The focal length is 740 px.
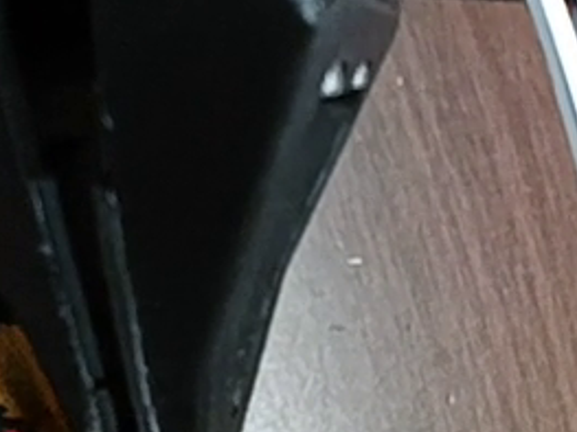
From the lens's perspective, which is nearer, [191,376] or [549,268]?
[191,376]

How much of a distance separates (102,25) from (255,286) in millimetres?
31

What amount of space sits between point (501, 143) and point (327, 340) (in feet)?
0.218

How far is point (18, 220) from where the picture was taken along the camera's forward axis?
0.076m

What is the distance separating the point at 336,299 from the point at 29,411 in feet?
0.201

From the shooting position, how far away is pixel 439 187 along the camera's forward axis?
15.8 cm

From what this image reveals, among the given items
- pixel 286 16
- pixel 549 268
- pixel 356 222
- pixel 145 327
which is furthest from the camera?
pixel 549 268

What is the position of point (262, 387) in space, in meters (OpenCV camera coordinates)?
(-0.005, 0.031, 0.130)

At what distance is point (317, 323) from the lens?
138mm

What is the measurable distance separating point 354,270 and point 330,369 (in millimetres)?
20

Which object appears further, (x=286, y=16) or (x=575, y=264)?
(x=575, y=264)

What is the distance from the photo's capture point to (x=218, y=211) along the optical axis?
68 mm

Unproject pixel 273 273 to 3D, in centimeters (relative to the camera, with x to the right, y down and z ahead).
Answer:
(-0.2, 0.6, 7.9)

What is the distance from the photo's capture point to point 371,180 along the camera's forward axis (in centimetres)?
15.0

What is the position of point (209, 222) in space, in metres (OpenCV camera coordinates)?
(-0.007, 0.001, 0.069)

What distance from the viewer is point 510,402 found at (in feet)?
0.509

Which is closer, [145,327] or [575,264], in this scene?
[145,327]

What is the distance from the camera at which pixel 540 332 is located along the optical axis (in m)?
0.163

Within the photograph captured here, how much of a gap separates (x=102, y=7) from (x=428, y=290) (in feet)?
0.354

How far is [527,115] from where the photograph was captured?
175 mm

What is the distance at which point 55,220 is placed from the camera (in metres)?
0.078

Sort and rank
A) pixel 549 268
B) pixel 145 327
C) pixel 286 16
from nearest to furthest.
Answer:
pixel 286 16 → pixel 145 327 → pixel 549 268
